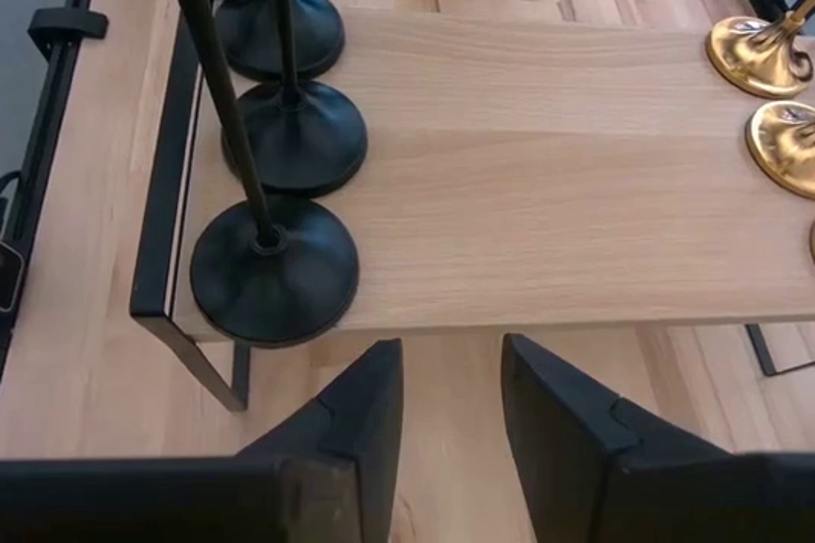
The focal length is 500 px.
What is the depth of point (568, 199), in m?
0.251
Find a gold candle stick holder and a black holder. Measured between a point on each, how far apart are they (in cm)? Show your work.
Gold candle stick holder: at (756, 58), depth ≈ 29.9 cm
Black holder: at (272, 262), depth ≈ 18.7 cm
Difference in the image plane ≈ 29.2 cm
Depth difference = 29.9 - 18.7 = 11.2 cm
Total distance = sqrt(difference in the image plane^2 + depth difference^2) = sqrt(29.2^2 + 11.2^2) = 31.3 cm
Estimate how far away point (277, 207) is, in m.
0.208
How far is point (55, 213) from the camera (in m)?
0.359
